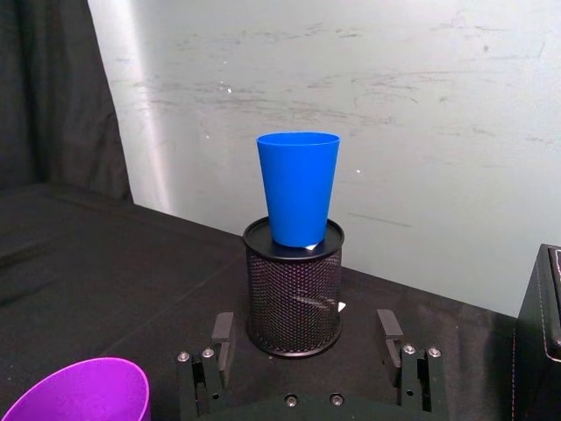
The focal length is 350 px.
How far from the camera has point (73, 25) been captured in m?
0.77

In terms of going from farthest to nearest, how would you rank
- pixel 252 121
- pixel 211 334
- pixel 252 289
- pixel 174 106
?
pixel 174 106 → pixel 252 121 → pixel 211 334 → pixel 252 289

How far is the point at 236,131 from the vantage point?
805 millimetres

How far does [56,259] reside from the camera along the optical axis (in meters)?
0.45

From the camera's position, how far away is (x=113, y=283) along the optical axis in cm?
39.8

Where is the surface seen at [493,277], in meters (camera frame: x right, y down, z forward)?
(0.363, 0.113, 0.580)

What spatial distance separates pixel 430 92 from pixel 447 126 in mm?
60

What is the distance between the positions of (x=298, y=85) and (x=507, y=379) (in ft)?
1.88

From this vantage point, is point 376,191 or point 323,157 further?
point 376,191

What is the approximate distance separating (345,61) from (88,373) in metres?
0.59

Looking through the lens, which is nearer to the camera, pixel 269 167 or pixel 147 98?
pixel 269 167

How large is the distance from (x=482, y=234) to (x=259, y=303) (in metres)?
0.45

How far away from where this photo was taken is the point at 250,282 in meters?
0.29

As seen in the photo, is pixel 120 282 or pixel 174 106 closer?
pixel 120 282

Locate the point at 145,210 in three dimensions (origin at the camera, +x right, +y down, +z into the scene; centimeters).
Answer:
(-23.6, 0.0, 60.7)

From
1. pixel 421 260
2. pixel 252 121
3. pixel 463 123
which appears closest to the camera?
pixel 463 123

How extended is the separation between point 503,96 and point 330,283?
417 mm

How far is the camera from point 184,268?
427 millimetres

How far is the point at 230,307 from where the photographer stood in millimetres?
356

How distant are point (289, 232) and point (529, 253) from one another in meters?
0.47

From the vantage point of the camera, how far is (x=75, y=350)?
0.986ft

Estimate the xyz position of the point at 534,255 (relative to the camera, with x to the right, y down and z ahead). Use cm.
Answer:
(39.8, 7.0, 53.5)

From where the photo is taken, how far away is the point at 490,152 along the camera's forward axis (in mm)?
522
